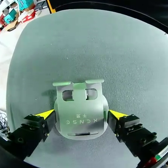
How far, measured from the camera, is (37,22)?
13.7 centimetres

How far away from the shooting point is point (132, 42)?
131mm

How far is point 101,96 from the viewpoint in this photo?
9.9cm

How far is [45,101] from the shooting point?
0.379 feet

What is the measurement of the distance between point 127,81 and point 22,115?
20.0 centimetres

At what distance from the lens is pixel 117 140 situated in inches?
4.28

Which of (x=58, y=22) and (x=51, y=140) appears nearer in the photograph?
(x=51, y=140)

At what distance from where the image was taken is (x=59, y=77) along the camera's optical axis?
0.396ft

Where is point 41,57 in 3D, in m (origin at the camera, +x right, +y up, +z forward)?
(-0.076, 0.046, 0.124)

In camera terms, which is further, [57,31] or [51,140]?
[57,31]

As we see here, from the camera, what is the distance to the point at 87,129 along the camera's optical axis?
9.3 centimetres

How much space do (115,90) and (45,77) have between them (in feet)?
0.371

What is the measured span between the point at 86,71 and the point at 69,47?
54 millimetres

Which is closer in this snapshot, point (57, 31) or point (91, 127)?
point (91, 127)

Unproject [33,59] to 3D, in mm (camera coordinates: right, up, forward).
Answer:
(-95, 46, 124)

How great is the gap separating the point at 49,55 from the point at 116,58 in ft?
0.387

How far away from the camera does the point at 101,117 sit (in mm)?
95
